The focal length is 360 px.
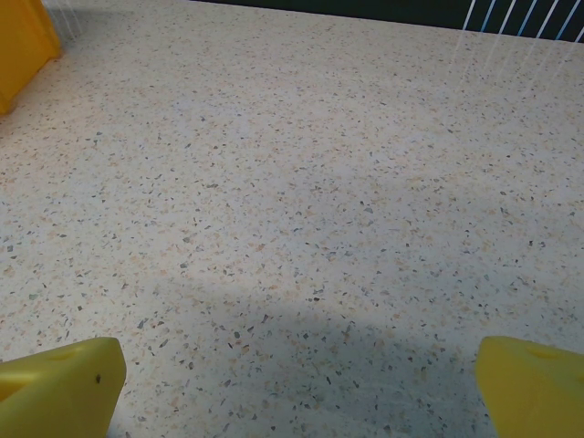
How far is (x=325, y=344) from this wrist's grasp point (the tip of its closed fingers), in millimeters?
81

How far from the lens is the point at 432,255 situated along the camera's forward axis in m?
0.201

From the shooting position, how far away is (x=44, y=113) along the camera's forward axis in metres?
0.284

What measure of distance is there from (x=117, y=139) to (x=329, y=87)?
6.96 inches

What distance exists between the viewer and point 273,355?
0.546ft

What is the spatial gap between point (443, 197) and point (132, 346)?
0.646 ft

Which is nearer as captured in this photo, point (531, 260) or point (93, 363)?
point (93, 363)

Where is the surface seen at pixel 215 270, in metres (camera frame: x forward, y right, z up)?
(0.194, -0.042, -0.026)

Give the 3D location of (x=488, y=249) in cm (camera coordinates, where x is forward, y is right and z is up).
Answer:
(20.3, 11.2, -1.5)

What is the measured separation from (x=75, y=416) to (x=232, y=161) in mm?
194

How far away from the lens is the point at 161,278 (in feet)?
0.627

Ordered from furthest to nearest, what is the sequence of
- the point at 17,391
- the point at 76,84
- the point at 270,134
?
the point at 76,84, the point at 270,134, the point at 17,391

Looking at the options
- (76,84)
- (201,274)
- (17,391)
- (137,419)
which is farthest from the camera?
(76,84)

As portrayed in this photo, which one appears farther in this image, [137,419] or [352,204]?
[352,204]

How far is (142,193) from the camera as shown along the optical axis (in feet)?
0.753

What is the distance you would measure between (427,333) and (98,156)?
0.791ft

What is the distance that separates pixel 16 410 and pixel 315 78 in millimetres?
310

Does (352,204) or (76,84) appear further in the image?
(76,84)

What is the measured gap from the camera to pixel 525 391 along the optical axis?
0.075 meters

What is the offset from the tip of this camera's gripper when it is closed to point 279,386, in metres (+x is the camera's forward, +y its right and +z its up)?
(0.065, -0.007, -0.038)

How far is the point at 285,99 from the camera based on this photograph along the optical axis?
11.64 inches

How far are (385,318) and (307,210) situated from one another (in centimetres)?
8.0

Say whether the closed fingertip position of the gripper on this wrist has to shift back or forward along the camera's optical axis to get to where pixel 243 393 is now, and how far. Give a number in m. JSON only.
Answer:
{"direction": "forward", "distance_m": 0.063}

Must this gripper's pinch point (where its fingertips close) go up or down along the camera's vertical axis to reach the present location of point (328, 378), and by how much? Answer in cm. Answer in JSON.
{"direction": "down", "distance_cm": 3.5}

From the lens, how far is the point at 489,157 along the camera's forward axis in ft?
0.827

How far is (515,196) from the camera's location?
228mm

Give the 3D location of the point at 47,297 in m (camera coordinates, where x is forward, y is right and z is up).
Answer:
(0.184, -0.128, -0.039)
